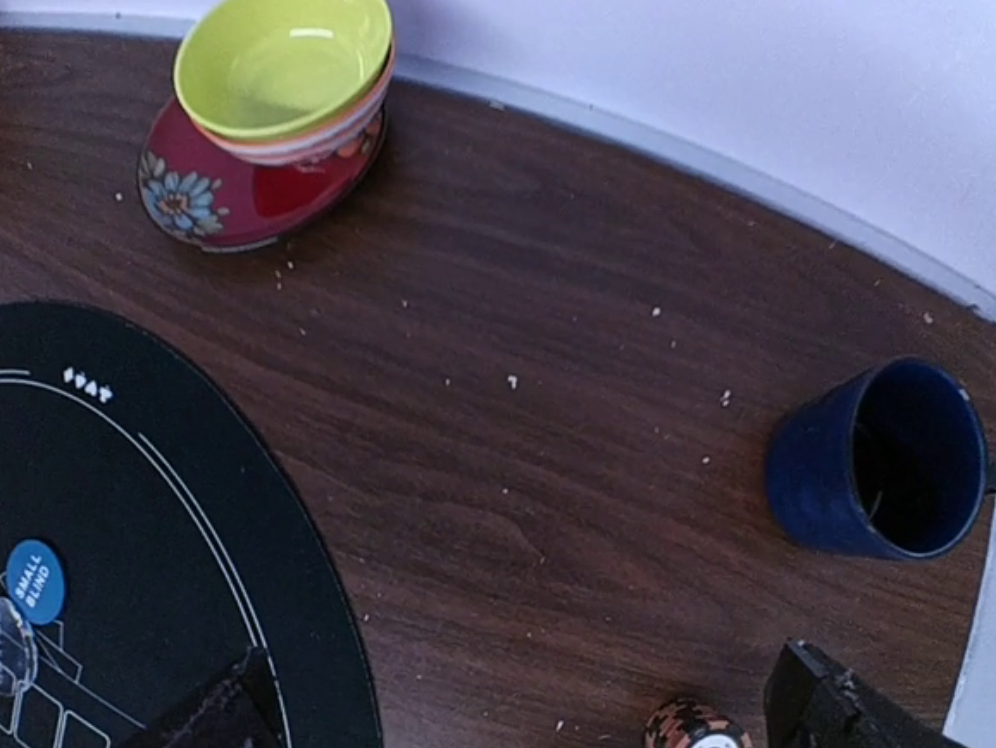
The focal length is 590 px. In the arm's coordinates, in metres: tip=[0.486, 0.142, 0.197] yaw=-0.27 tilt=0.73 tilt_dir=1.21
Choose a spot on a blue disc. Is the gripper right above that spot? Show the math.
Blue disc: pixel (35, 573)
Going straight down, the gripper lands at: (499, 612)
Offset right in the picture ≈ -0.263 m
Offset up in the picture ≈ -0.003 m
Picture right, in the arm's axes = (cos(yaw), sin(yaw)) = (cos(-0.27), sin(-0.27)) = (0.964, -0.267)
Picture up, in the arm's axes = (-sin(yaw), cos(yaw)) = (0.267, 0.964)
Move = offset right · picture right + offset up · picture up = -0.263 · (0.964, -0.267) + (-0.003) · (0.267, 0.964) = (-0.254, 0.067) m
Goal = tip + move = (0.486, 0.142) + (-0.254, 0.067) = (0.232, 0.209) m
Distance to move = √((-0.254)² + 0.067²) = 0.263 m
Lined up (within 0.02 m)? 0.263 ≥ 0.02, so no
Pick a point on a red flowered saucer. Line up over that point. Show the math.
Red flowered saucer: pixel (214, 202)
Going straight down, the gripper lands at: (499, 612)
Offset right in the picture ≈ -0.166 m
Offset up in the picture ≈ 0.214 m
Picture right, in the arm's axes = (cos(yaw), sin(yaw)) = (cos(-0.27), sin(-0.27)) = (0.964, -0.267)
Picture up, in the arm's axes = (-sin(yaw), cos(yaw)) = (0.267, 0.964)
Move = offset right · picture right + offset up · picture up = -0.166 · (0.964, -0.267) + 0.214 · (0.267, 0.964) = (-0.103, 0.251) m
Goal = tip + move = (0.486, 0.142) + (-0.103, 0.251) = (0.383, 0.393) m
Distance to move = √((-0.103)² + 0.251²) = 0.271 m
Already lined up (within 0.02 m)? 0.271 ≥ 0.02, so no
